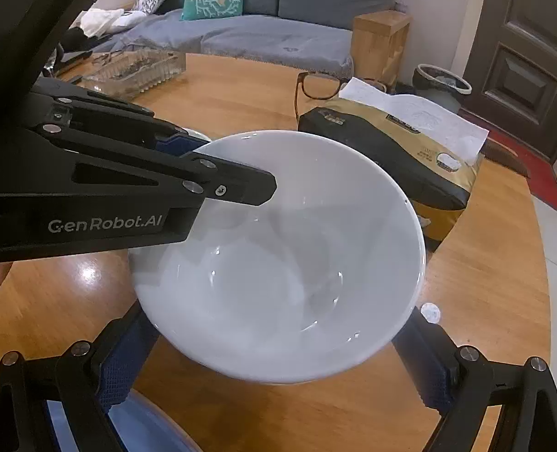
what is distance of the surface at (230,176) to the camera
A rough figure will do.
I'd estimate 5 inches.
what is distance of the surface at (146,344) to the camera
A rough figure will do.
I'd estimate 4 inches.
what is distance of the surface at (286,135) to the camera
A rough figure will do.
I'd estimate 5 inches.
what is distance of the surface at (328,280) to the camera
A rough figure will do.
I'd estimate 5 inches.
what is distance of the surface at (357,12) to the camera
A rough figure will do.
I'd estimate 42 inches.
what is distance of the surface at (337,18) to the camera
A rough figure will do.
I'd estimate 44 inches.
